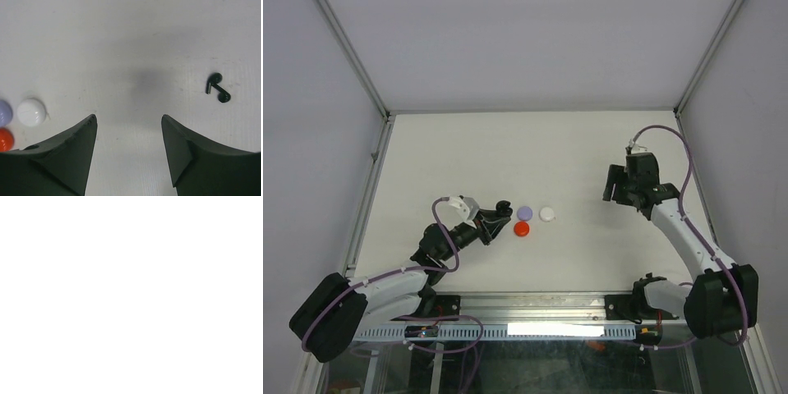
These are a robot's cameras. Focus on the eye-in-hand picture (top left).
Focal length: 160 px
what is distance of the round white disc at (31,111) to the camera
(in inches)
The round white disc at (31,111) sits about 10.6 in away.
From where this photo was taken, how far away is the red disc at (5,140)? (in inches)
I'd estimate 11.4 in.
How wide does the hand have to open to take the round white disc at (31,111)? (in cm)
It's about 5.0 cm across.
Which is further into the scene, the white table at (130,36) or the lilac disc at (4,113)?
The lilac disc lies farther out.
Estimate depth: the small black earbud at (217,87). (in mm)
The camera is 227 mm from the small black earbud at (217,87).
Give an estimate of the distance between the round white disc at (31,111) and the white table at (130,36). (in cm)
Around 20.8 cm, point to point.
